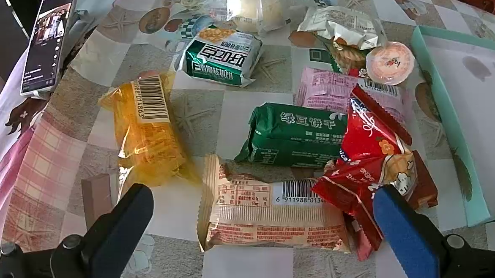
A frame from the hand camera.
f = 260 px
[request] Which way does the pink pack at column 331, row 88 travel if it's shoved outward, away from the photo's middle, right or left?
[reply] right
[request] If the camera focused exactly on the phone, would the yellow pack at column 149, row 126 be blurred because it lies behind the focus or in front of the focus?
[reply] in front of the focus
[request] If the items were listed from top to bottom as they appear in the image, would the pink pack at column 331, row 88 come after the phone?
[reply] yes
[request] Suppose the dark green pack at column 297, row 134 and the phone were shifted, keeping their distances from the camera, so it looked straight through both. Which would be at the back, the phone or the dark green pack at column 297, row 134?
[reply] the phone
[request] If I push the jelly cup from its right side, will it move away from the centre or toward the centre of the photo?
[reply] toward the centre
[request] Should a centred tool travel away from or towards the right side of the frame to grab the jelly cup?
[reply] towards
